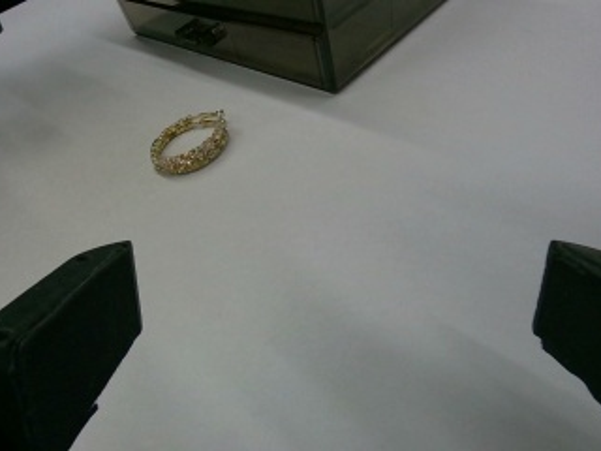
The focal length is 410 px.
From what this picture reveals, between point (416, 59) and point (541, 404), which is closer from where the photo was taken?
point (541, 404)

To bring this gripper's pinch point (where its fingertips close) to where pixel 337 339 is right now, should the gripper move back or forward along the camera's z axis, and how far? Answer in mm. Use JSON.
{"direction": "forward", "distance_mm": 22}

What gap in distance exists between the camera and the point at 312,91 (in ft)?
0.765

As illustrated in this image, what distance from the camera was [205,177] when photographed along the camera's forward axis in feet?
0.674

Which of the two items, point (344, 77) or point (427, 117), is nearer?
point (427, 117)

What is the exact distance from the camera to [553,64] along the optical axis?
201 mm

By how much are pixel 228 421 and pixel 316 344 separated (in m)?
0.036

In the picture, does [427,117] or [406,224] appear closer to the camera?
[406,224]

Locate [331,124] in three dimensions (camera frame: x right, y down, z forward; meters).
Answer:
(0.016, -0.051, 0.209)

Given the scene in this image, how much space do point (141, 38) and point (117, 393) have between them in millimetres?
312

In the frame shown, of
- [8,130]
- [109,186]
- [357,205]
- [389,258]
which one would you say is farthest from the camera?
[8,130]

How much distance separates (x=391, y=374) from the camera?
12.3 cm

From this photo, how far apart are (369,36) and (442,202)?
0.115 meters

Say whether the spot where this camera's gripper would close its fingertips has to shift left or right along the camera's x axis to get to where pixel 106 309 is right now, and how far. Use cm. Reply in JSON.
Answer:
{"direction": "left", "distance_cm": 4.4}

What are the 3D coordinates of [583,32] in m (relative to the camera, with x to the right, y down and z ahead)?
(0.147, -0.100, 0.212)

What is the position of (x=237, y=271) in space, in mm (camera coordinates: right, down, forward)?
(-25, 18, 162)

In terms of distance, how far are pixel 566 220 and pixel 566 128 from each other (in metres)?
0.051

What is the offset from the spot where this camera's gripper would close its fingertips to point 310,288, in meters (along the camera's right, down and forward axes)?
(-0.004, 0.017, 0.037)

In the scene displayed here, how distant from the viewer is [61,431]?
2.48 inches

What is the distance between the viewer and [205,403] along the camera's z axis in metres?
0.130

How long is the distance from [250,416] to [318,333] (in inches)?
1.31

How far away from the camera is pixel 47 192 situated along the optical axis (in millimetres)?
229

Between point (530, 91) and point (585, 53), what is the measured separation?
0.040 metres

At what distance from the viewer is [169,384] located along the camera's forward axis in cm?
13.8

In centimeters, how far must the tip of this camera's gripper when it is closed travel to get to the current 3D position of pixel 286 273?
4.8

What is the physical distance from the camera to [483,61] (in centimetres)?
21.6

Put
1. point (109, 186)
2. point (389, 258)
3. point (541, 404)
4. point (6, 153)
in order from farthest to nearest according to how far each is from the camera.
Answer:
point (6, 153) > point (109, 186) > point (389, 258) > point (541, 404)
